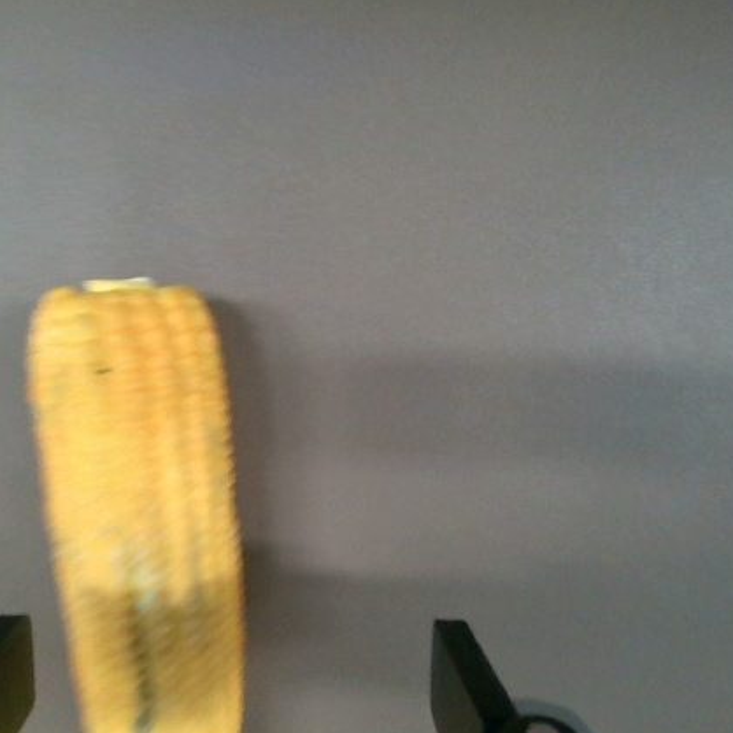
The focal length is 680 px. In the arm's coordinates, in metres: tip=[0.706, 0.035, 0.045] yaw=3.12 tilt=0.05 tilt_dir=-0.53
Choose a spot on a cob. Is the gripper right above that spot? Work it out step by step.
Cob: pixel (142, 570)
Going straight down, the gripper lands at: (241, 624)
Gap right in the image ~ -0.020 m
Gap up in the image ~ 0.020 m
Image right, in the arm's axes = (cos(yaw), sin(yaw)) = (cos(3.12), sin(3.12)) = (-1.000, 0.022)
Image up, in the arm's axes = (-sin(yaw), cos(yaw)) = (-0.022, -1.000)
Move = gap right * image right + gap up * image up = -0.020 * (-1.000, 0.022) + 0.020 * (-0.022, -1.000) = (0.020, -0.020) m
New position = tip + move = (0.706, 0.035) + (0.020, -0.020) = (0.726, 0.015) m
Length of the move = sqrt(0.020**2 + (-0.020)**2) = 0.028 m
Lined up (within 0.02 m)? 0.028 >= 0.02, so no
